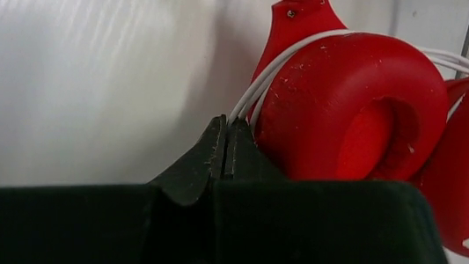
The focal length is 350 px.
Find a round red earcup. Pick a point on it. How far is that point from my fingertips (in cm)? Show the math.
Where the fingertips would meet: at (230, 126), depth ~ 14.9 cm
Round red earcup: at (355, 106), depth ~ 11.5 cm
Forward = object depth - fingertip depth = 11.5 - 14.9 = -3.4 cm
Right of the fingertips ~ 4.3 cm
Down from the fingertips ~ -1.1 cm
Straight-line distance = sqrt(forward**2 + right**2 + down**2) = sqrt((-3.4)**2 + 4.3**2 + (-1.1)**2) = 5.6 cm
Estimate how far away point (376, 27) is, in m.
0.252
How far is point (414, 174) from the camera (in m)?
0.148
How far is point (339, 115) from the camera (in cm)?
11.2
